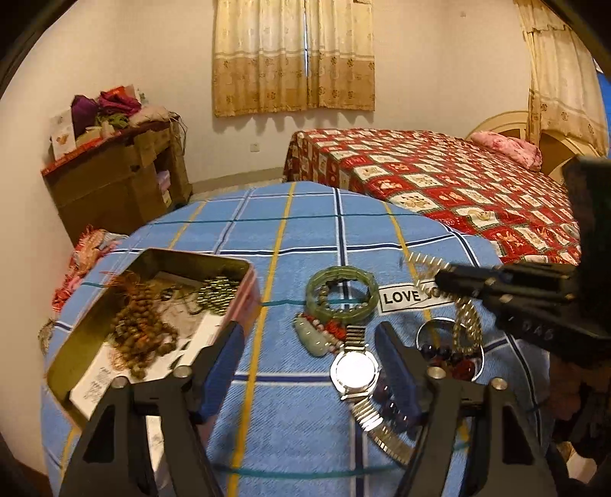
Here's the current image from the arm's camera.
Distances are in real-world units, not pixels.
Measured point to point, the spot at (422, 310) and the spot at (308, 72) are 2166 mm apart.
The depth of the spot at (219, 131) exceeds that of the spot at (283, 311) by 1536 mm.
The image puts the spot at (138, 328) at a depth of 168 mm.
